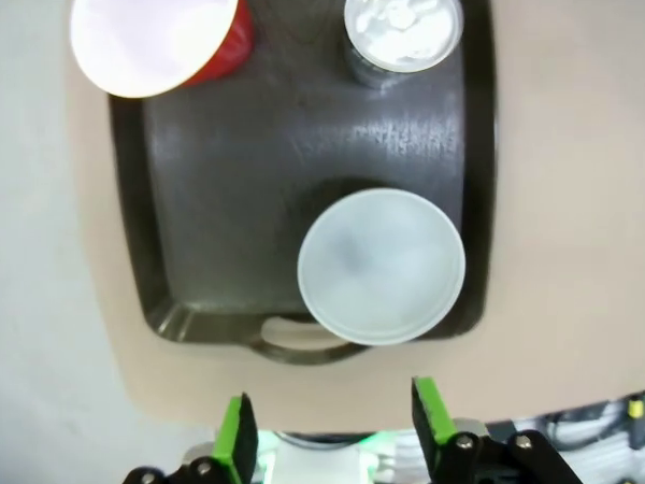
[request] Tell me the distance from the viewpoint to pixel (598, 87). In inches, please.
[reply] 11.3 inches
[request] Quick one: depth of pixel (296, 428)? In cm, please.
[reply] 38.1 centimeters
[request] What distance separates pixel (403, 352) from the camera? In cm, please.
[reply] 35.8 centimeters
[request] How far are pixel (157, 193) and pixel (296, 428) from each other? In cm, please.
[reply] 27.4 centimeters
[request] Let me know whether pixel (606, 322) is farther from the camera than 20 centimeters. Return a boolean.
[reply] true
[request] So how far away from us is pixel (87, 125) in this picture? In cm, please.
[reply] 27.6 centimeters
